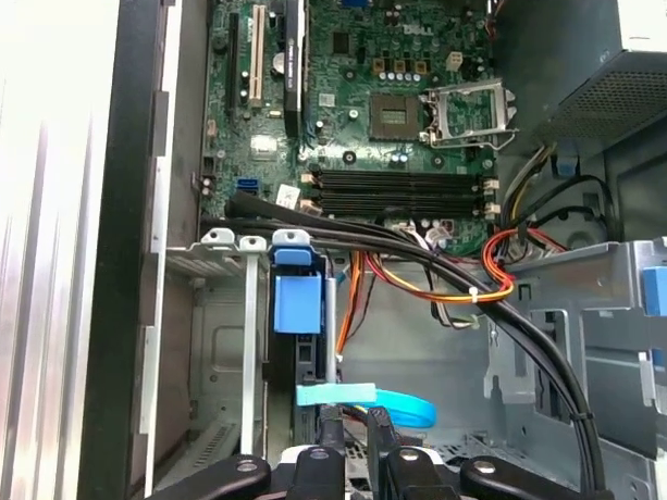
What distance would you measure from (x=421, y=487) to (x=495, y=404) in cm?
29.3

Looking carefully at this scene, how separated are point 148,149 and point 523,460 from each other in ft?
1.012

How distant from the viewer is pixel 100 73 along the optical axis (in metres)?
0.373

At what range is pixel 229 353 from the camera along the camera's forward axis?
1.119ft

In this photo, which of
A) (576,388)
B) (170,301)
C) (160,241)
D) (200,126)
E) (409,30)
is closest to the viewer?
(160,241)

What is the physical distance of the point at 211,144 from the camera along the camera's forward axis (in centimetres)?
35.1

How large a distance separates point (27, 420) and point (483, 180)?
0.408 metres

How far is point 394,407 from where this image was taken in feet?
0.613

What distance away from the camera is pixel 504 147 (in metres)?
0.367

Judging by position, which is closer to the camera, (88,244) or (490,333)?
(490,333)

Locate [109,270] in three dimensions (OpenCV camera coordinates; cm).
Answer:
(-9.4, 0.8, 17.9)

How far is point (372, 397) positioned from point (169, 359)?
15.3 cm

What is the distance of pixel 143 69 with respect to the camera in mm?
194

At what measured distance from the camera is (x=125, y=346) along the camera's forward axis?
0.175m

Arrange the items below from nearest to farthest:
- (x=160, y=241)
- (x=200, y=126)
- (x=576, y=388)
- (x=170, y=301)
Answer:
1. (x=160, y=241)
2. (x=576, y=388)
3. (x=170, y=301)
4. (x=200, y=126)

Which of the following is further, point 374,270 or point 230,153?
point 230,153

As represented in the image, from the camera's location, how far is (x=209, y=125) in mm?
348

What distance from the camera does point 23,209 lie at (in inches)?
13.74

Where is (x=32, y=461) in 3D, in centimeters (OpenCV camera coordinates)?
(-23.2, 16.3, 32.3)

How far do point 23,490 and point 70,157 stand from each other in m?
0.265

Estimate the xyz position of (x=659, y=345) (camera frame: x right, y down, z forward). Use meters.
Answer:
(0.148, 0.043, 0.193)

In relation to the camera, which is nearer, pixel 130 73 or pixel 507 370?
pixel 130 73

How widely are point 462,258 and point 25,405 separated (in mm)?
367
